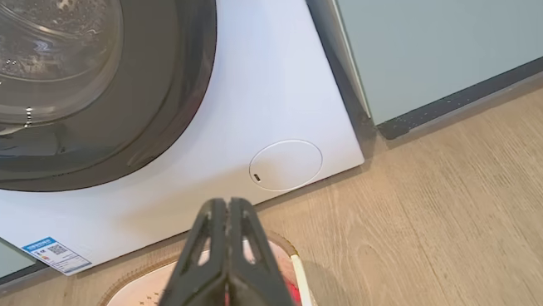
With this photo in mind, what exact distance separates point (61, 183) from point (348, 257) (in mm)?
421

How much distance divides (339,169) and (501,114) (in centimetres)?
26.0

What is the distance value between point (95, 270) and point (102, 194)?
259mm

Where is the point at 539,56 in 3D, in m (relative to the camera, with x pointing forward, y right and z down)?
(0.602, 0.370, -0.134)

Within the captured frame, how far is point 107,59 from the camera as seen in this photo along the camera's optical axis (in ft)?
1.53

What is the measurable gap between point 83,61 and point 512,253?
575mm

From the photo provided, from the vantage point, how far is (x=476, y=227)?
0.57 metres

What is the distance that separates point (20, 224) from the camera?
63.4cm

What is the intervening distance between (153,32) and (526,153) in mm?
534

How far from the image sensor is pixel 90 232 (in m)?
0.68

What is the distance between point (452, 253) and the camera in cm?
56.3

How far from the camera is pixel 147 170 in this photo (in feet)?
1.94

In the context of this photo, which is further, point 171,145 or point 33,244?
point 33,244

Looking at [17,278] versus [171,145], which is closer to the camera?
[171,145]

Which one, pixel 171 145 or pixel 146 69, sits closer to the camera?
pixel 146 69

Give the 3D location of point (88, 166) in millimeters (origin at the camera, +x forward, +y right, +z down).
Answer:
(522, -244, 19)

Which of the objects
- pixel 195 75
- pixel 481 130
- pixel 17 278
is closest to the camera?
pixel 195 75

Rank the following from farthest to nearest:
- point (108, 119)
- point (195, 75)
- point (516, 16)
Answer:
point (516, 16)
point (108, 119)
point (195, 75)

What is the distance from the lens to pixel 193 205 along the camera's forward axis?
66.7 centimetres

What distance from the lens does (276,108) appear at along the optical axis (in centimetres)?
55.4

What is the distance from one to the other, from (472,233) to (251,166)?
310mm

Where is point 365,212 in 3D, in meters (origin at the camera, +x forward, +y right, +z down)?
(0.651, 0.142, 0.091)

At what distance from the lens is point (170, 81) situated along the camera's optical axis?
17.88 inches
